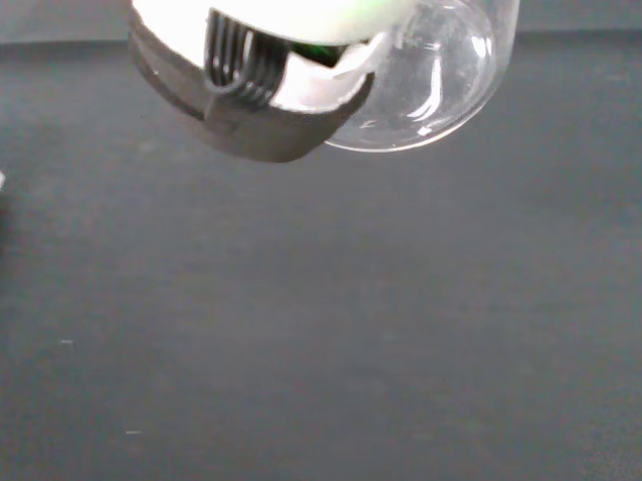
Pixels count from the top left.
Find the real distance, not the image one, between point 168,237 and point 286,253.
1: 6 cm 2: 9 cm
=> 1
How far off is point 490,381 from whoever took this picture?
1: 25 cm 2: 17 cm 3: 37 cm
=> 1
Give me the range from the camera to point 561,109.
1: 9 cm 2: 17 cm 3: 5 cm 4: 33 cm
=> 4
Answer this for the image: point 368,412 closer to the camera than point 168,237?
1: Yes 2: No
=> 1
